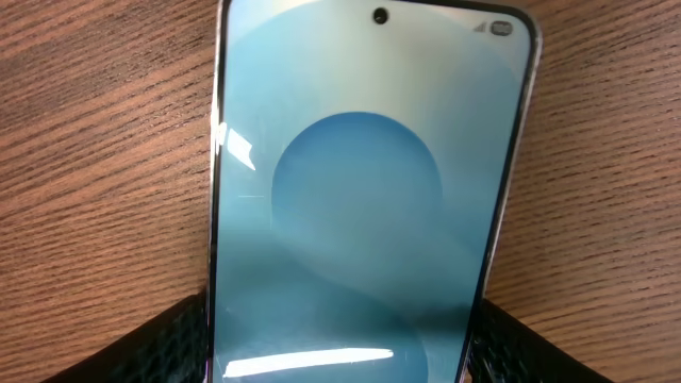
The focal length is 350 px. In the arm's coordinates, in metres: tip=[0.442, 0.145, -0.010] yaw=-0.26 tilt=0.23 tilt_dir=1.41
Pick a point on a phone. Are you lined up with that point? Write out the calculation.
Phone: pixel (372, 88)
Spot straight below the gripper: (338, 314)
Gap right in the picture ≈ 0.008 m
Gap up in the picture ≈ 0.059 m
Picture right, in the arm's axes = (cos(yaw), sin(yaw)) = (cos(-0.26), sin(-0.26)) = (0.966, -0.257)
Picture up, in the arm's axes = (-sin(yaw), cos(yaw)) = (0.257, 0.966)
Move = gap right × picture right + gap up × picture up = 0.008 × (0.966, -0.257) + 0.059 × (0.257, 0.966) = (0.023, 0.055) m
Goal = tip + move = (0.442, 0.145) + (0.023, 0.055) = (0.465, 0.200) m
Length of the move = √(0.023² + 0.055²) = 0.060 m
Lined up (within 0.02 m)? 0.060 ≥ 0.02, so no
